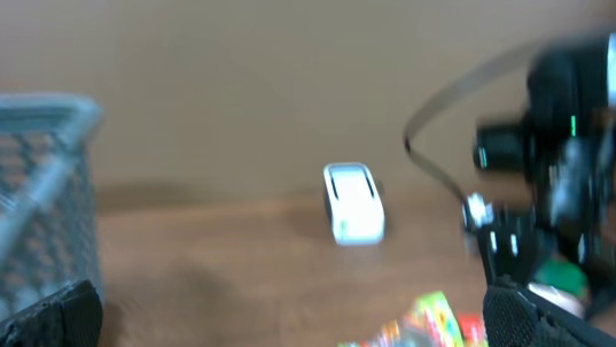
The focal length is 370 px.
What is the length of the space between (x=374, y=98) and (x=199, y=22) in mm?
351

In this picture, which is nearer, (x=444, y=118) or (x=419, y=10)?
(x=419, y=10)

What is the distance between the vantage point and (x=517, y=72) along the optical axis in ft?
2.57

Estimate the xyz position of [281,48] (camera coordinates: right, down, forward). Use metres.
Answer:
(-0.047, -0.218, 0.648)

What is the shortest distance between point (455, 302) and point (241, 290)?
1.002ft

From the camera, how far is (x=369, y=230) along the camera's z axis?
25.67 inches

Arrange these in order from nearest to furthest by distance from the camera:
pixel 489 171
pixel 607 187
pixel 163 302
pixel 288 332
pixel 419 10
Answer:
1. pixel 607 187
2. pixel 489 171
3. pixel 288 332
4. pixel 163 302
5. pixel 419 10

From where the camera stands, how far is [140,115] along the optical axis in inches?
25.34

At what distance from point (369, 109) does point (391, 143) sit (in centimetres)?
9.5

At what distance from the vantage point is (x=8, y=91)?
22.69 inches

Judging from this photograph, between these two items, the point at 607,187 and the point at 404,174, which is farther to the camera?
the point at 404,174

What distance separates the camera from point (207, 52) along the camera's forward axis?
62.2 centimetres

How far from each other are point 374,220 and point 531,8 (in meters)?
0.52

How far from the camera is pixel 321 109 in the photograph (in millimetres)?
718

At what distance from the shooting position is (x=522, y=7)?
717mm

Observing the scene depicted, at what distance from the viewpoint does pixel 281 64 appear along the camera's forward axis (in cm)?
66.0

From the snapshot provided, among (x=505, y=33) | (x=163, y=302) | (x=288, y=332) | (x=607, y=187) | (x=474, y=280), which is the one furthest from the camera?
(x=505, y=33)

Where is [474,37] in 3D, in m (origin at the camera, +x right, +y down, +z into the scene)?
(0.321, -0.263, 0.722)

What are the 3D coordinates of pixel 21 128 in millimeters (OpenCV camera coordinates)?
(-328, -52, 410)

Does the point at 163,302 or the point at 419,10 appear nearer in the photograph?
the point at 163,302

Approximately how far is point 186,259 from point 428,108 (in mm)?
549

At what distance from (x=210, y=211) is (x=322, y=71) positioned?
1.132 ft

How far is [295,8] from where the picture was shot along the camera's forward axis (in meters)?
0.62
